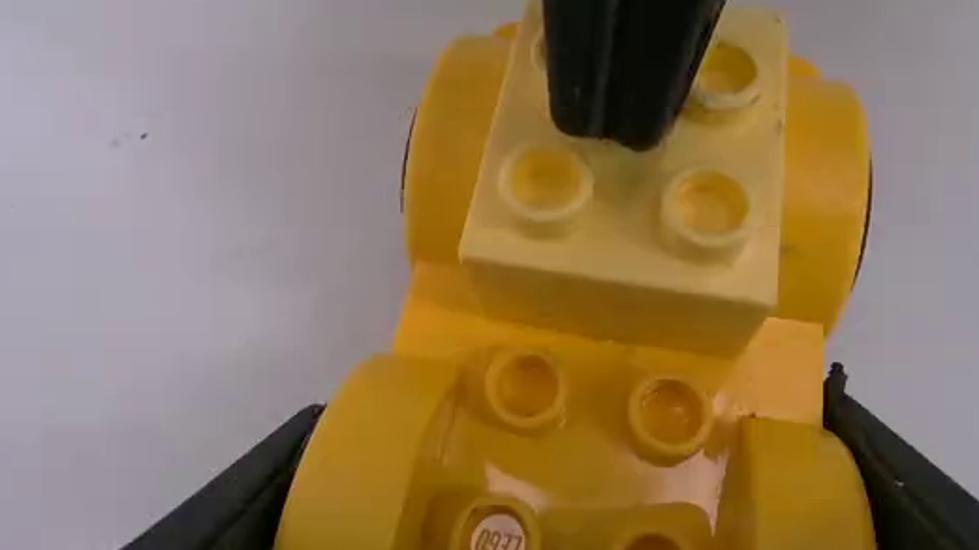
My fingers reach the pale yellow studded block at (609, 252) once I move 4 millimetres right, 34 millimetres up and 8 millimetres back.
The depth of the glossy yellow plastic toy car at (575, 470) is 77 millimetres.
